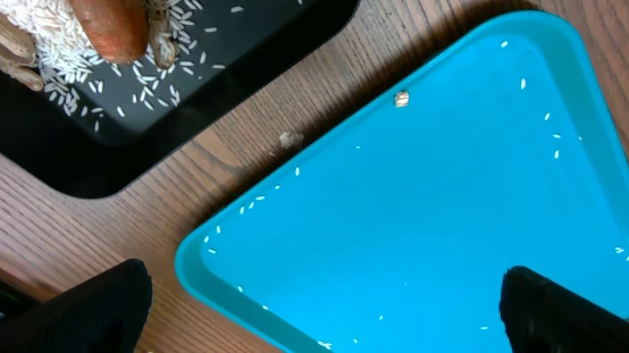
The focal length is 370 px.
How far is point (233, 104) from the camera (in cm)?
18.6
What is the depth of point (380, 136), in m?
0.235
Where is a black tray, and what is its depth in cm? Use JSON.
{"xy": [84, 161], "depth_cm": 20.5}
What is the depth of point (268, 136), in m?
0.232
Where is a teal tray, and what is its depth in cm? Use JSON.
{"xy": [352, 260], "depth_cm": 28.9}
